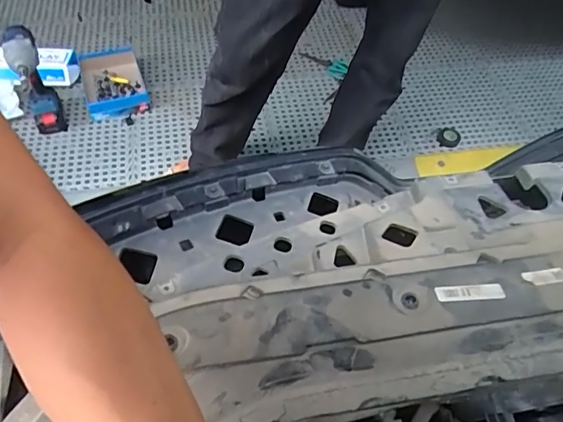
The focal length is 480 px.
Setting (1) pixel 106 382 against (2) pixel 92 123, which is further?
(2) pixel 92 123

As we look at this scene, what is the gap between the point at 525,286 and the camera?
42.4cm

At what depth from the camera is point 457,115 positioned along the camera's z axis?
56.61 inches

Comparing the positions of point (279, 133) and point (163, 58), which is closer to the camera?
point (279, 133)

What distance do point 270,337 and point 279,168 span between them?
287mm

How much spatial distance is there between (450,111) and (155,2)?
1110mm

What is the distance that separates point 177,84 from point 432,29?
0.845 meters

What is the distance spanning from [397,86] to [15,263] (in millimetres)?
830

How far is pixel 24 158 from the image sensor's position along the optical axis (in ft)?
0.906

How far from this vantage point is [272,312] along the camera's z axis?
1.338 feet

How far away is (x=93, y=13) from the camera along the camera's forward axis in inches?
67.46

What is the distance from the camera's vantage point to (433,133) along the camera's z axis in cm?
139.1

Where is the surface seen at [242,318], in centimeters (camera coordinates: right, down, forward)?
(-3.2, 9.0, 40.2)

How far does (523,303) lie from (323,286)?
17.3 cm

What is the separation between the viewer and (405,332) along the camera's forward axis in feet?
1.296

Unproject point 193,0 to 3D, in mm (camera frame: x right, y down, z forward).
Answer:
(-315, -756, 1732)

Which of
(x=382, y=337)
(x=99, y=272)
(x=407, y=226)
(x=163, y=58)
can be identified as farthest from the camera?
(x=163, y=58)

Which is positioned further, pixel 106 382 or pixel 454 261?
pixel 454 261

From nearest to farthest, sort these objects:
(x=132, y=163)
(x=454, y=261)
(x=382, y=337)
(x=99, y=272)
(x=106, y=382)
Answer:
1. (x=106, y=382)
2. (x=99, y=272)
3. (x=382, y=337)
4. (x=454, y=261)
5. (x=132, y=163)

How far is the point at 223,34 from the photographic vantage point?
0.855m

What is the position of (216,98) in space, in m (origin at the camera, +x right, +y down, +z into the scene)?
(-0.128, -0.222, 0.954)

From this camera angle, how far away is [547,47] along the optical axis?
1.510 meters

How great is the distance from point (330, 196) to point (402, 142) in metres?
0.810
